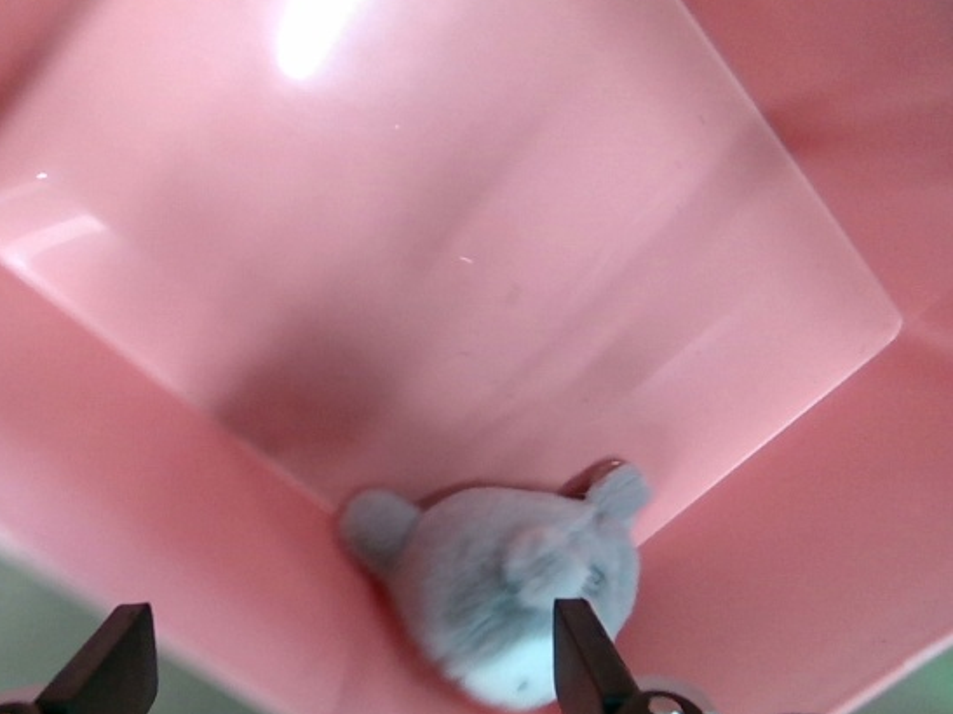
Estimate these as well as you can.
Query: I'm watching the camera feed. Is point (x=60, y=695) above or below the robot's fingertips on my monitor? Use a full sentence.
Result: Point (x=60, y=695) appears below the robot's fingertips in the camera image.
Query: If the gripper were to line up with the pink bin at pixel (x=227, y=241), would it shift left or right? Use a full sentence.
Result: For alignment with the pink bin at pixel (x=227, y=241), the direction of travel is left.
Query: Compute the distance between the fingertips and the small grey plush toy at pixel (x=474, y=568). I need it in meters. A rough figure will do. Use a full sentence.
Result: The small grey plush toy at pixel (x=474, y=568) sits 0.07 m from the gripper's fingertips.
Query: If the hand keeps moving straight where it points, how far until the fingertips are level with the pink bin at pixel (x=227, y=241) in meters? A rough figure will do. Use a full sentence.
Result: The fingertips would come level with the pink bin at pixel (x=227, y=241) after a forward move of 0.08 m.
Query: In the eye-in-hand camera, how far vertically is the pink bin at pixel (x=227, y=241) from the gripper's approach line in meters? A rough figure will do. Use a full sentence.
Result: In the wrist view, the vertical jog that puts the tool tip in line with the pink bin at pixel (x=227, y=241) is 0.09 m up.
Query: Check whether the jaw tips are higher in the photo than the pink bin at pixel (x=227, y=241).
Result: No.
